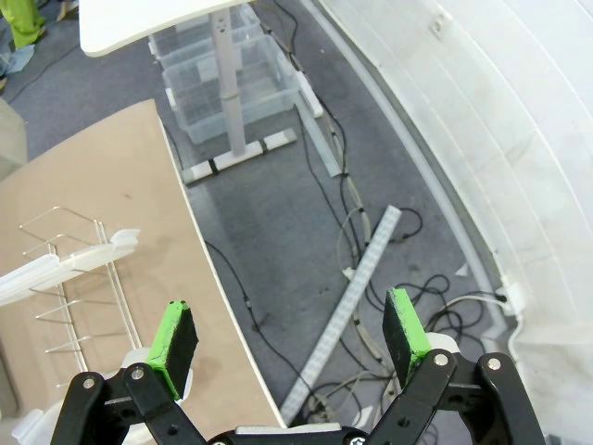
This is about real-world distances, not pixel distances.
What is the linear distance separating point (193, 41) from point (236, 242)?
1.04 metres

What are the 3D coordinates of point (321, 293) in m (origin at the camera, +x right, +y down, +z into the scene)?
(0.092, 0.256, 1.297)

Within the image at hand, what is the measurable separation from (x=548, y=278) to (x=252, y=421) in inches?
46.75

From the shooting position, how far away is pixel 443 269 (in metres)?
1.35

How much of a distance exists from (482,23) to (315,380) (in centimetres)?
140.2

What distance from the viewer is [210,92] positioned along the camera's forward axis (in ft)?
4.59

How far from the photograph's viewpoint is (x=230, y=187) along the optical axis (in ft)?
4.53

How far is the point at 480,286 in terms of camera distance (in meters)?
1.34

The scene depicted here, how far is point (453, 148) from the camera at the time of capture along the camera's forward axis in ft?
4.23

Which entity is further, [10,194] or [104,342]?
[10,194]

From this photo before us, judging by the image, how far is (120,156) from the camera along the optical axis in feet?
1.39

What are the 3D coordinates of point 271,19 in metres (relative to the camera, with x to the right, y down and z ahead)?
(-0.148, -1.169, 1.634)

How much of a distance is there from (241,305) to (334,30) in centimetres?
151.1

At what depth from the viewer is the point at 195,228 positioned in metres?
0.40

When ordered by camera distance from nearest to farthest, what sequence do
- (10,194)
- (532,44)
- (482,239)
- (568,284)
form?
(10,194)
(532,44)
(568,284)
(482,239)

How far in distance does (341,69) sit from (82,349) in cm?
163.1

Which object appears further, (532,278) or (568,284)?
(532,278)

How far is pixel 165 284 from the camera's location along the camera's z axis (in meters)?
0.38

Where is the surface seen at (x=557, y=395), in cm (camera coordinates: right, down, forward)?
(103.4, 66.6, 92.4)

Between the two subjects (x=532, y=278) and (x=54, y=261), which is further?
(x=532, y=278)

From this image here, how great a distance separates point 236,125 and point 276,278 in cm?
59.6

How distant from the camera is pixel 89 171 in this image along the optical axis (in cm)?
41.3

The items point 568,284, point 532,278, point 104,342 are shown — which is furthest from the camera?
point 532,278
